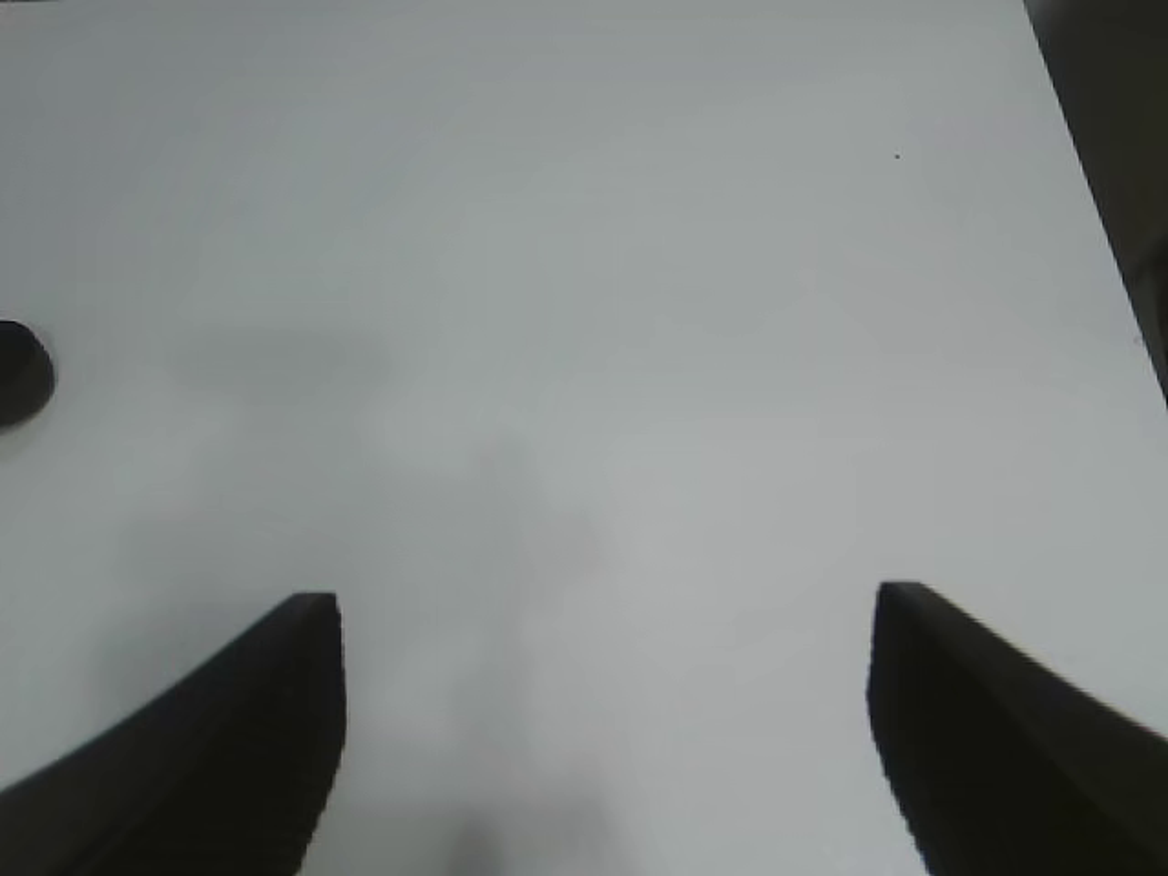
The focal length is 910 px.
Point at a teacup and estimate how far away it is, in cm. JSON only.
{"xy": [22, 375], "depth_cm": 37.3}
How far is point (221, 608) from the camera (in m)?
0.344
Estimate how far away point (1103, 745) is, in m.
0.079
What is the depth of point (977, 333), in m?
0.413
